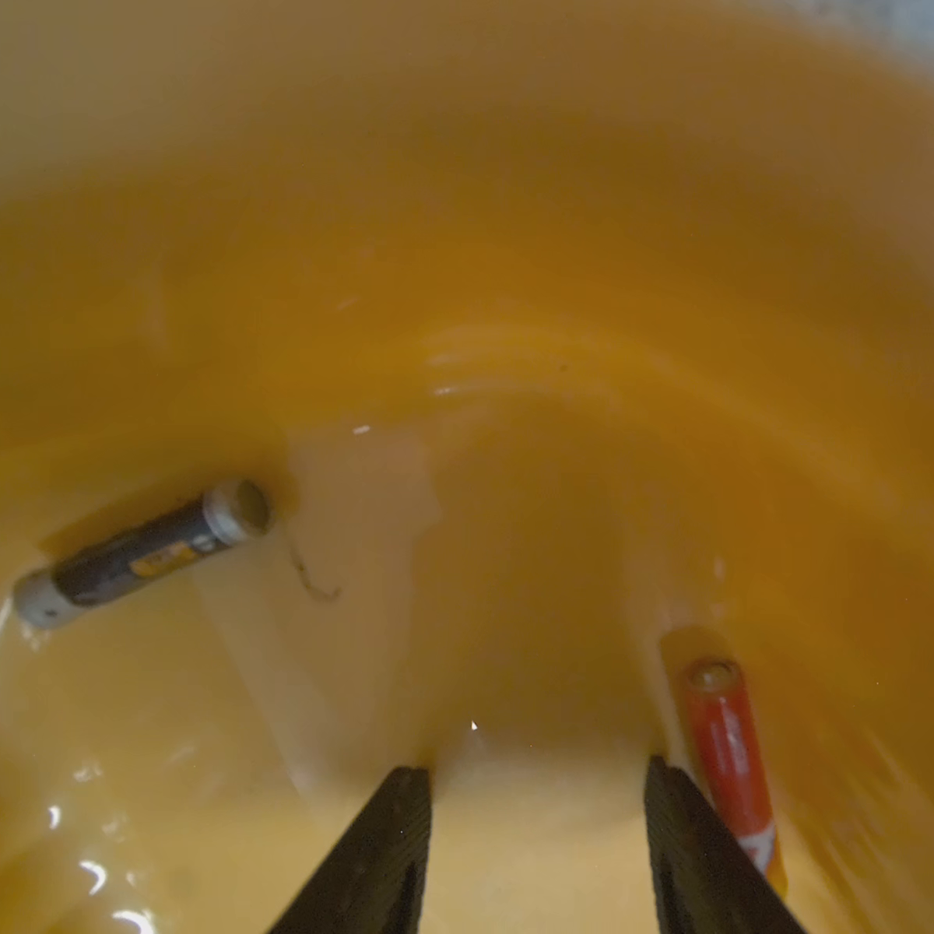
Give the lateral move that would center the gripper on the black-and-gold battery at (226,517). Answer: Maybe 0.044 m to the left.
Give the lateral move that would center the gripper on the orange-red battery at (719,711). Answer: Maybe 0.027 m to the right.
